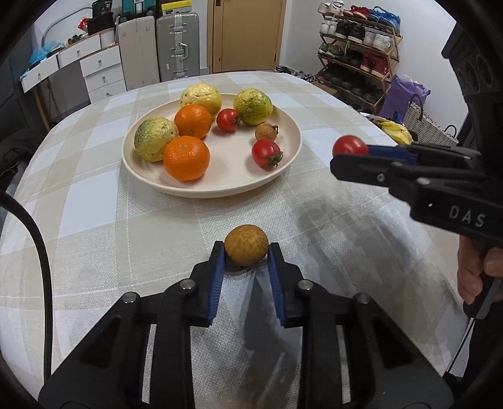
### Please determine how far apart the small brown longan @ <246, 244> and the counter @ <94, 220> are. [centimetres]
14.3 cm or so.

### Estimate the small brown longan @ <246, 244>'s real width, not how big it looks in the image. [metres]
Best guess: 0.026 m.

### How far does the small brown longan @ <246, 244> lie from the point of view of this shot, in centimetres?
Roughly 10.8 cm from the viewpoint.

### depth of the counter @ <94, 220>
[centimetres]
About 13.7 cm from the camera.

